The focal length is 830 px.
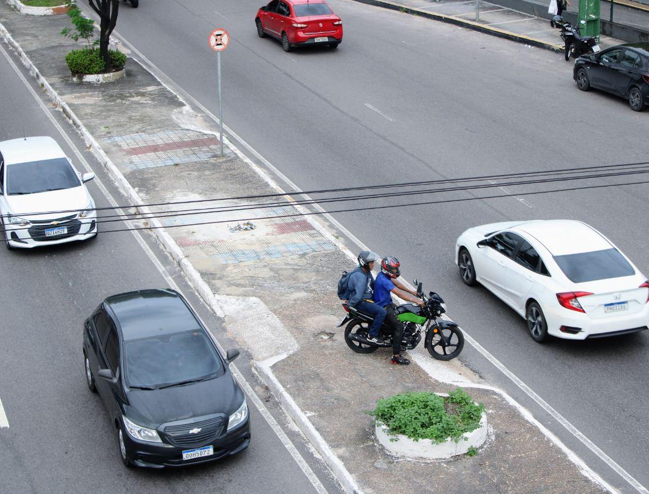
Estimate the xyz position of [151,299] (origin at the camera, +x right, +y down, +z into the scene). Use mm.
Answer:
(-2387, 730, 11526)

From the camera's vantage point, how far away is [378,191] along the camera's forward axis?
18.6 metres

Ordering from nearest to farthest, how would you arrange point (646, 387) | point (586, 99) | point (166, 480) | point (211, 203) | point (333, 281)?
point (166, 480)
point (646, 387)
point (333, 281)
point (211, 203)
point (586, 99)

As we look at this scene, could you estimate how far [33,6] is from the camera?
1388 inches

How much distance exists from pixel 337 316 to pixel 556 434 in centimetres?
431

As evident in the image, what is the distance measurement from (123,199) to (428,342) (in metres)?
8.88

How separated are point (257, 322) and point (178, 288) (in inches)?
78.0

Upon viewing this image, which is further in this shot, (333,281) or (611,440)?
(333,281)

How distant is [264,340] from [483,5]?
26.8 meters

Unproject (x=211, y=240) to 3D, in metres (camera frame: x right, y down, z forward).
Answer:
(-2.22, -0.13, 16.45)

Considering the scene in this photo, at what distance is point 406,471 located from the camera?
971 cm

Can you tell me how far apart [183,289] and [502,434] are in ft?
21.5

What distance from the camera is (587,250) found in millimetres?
12965

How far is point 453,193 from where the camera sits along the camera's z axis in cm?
1821

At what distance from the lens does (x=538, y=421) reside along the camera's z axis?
10.9 metres

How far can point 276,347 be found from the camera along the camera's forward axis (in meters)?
12.7

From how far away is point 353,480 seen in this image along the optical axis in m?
9.49

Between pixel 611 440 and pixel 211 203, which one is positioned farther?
pixel 211 203

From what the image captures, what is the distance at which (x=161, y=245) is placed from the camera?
16406 mm

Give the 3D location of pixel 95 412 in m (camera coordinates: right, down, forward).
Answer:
(-3.06, 2.21, 11.13)

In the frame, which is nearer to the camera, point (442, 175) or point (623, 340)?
point (623, 340)

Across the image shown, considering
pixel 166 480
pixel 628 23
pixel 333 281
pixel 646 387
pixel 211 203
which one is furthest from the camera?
pixel 628 23

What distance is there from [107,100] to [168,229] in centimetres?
946
